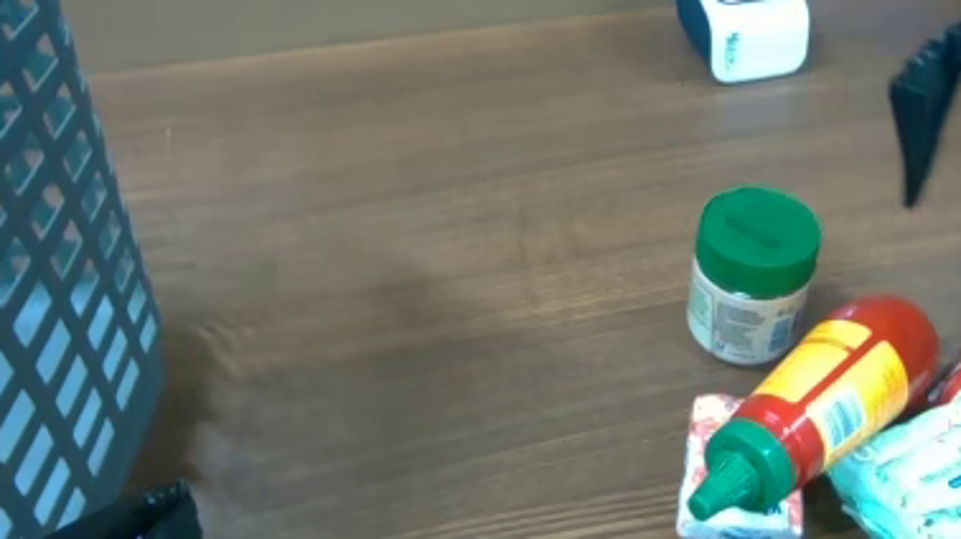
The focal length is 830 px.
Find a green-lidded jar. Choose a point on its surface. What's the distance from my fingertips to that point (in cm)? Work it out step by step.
Where the fingertips would meet: at (598, 523), depth: about 9.5 cm
Green-lidded jar: at (758, 245), depth: about 43.7 cm
Forward = object depth - fingertip depth = 43.7 - 9.5 = 34.2 cm
Right of the fingertips: about 8.1 cm
Down from the fingertips: about -2.6 cm
Straight-line distance = sqrt(forward^2 + right^2 + down^2) = sqrt(34.2^2 + 8.1^2 + (-2.6)^2) = 35.2 cm
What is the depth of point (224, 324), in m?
0.503
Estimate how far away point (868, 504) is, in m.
0.387
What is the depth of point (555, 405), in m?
0.459
